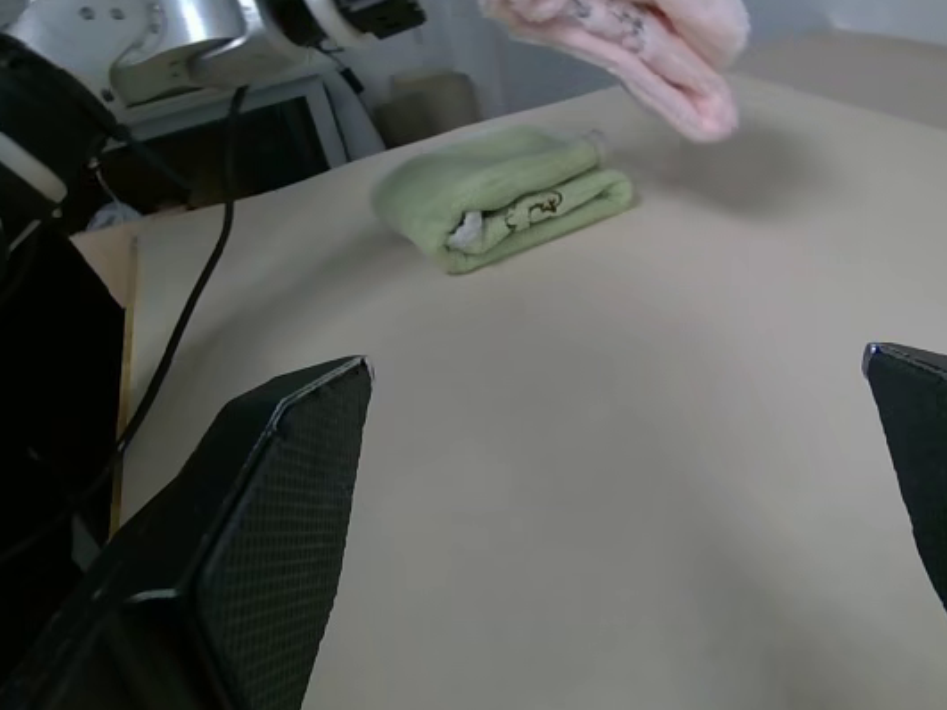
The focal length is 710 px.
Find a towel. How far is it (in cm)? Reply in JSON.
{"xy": [484, 198], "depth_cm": 44.7}
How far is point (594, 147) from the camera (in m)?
0.479
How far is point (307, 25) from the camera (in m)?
0.362
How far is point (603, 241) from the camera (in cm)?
46.0
